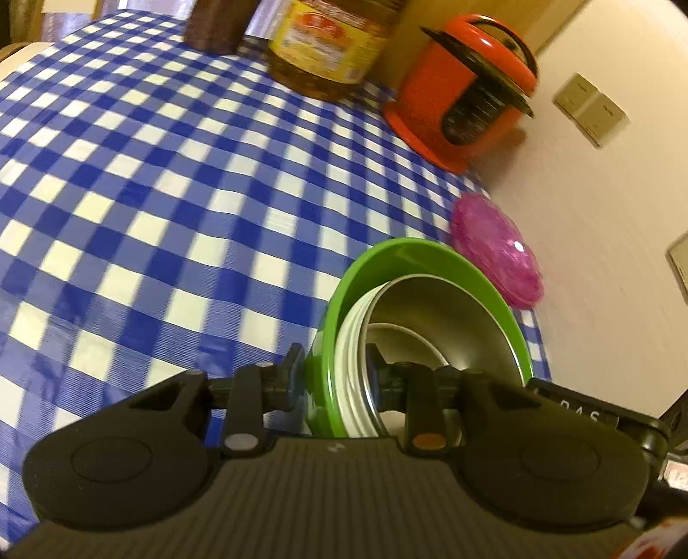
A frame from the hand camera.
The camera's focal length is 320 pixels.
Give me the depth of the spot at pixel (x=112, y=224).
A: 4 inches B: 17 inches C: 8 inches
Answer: C
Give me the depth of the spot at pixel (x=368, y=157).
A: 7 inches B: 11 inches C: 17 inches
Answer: C
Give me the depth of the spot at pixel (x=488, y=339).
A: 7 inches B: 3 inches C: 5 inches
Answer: A
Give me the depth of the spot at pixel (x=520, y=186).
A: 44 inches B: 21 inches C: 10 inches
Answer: B
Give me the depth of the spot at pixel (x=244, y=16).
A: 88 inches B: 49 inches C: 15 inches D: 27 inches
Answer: C
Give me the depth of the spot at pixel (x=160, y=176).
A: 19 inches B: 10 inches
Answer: B
